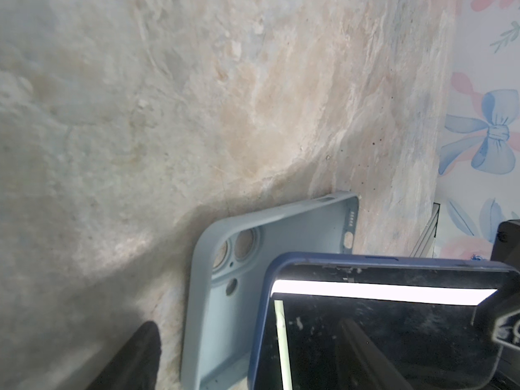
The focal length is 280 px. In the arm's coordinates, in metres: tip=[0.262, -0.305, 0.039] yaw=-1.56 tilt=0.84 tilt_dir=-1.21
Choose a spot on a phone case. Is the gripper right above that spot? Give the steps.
Phone case: pixel (228, 316)
Going straight down, the gripper lands at: (208, 309)
Offset right in the image ~ 0.018 m
Offset up in the image ~ -0.016 m
Image right, in the arm's axes = (cos(yaw), sin(yaw)) = (cos(-1.56), sin(-1.56)) = (0.011, -1.000)
Image up, in the arm's axes = (-sin(yaw), cos(yaw)) = (1.000, 0.011)
Move = offset right * image right + offset up * image up = 0.018 * (0.011, -1.000) + (-0.016) * (1.000, 0.011) = (-0.016, -0.018) m
Target = tip + move = (0.262, -0.305) + (-0.016, -0.018) = (0.246, -0.323) m
Distance to move = sqrt((-0.016)**2 + (-0.018)**2) = 0.024 m
Lined up (within 0.02 m)? 0.024 >= 0.02, so no
